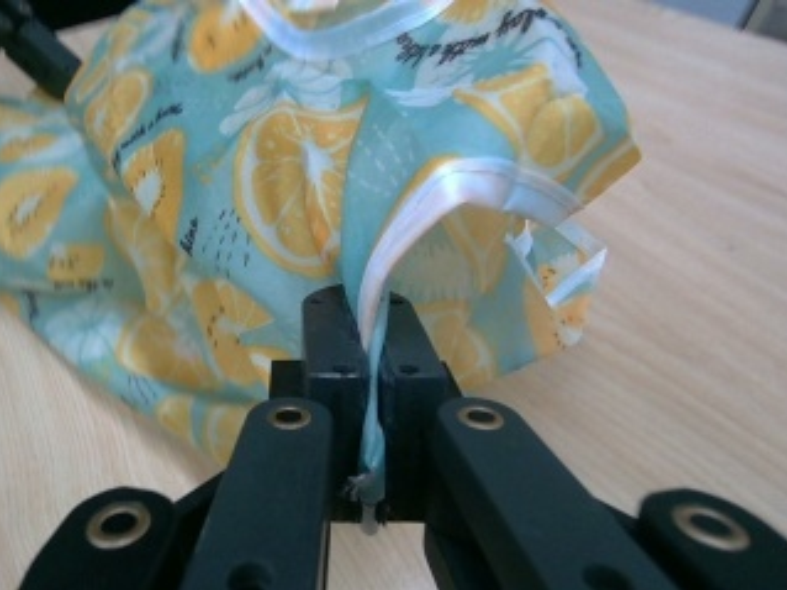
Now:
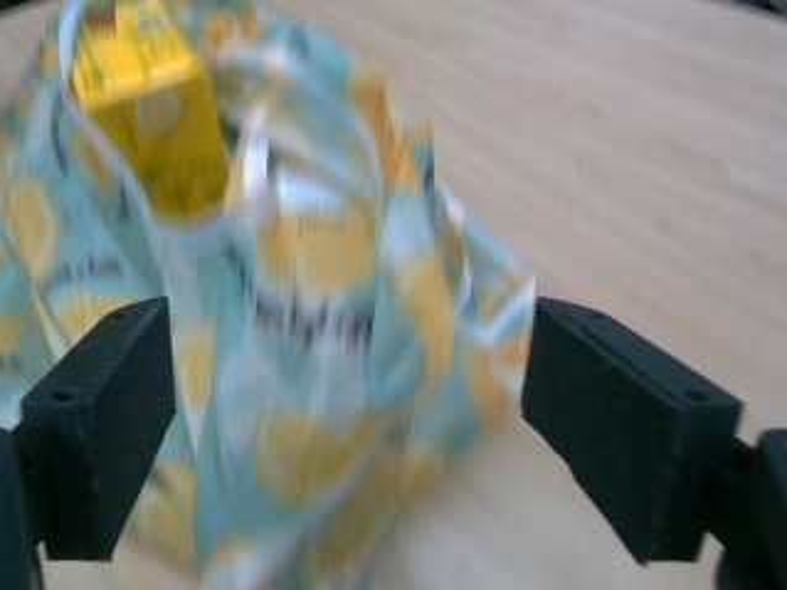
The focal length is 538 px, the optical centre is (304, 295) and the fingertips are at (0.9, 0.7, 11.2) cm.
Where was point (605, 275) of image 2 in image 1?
[665, 283]
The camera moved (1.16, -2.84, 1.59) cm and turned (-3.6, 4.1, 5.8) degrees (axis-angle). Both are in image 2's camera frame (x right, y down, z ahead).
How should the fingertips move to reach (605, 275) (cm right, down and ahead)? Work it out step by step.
Match in image 1: (665, 283)
Lens distortion: small
Without the rotation = (665, 283) rotated by (3.6, -4.1, -5.8) degrees = (609, 217)
Disparity in y = 217 − 275 = -58 px
Pixels from centre = 217 − 295 = -78 px
Depth = (focal length × move down − pixels from centre × move ahead) / disparity = (538 × (-2.84) − (-78) × 1.59) / (-58) = (-1527.92 − (-124.02)) / (-58) = -1403.9 / (-58) = 24.2 cm
Right of the camera = (x − centre x) × depth / focal length = (605 − 304) × 24.2 / 538 = 13.5 cm
Down from the camera = (y − centre y) × depth / focal length = (275 − 295) × 24.2 / 538 = -0.9 cm
Offset = (right, down, depth) − fingertips = (13.5, -0.9, 24.2) − (0.9, 0.7, 11.2) = (12.6, -1.6, 13.0) cm
Is that point where the fingertips would close? no
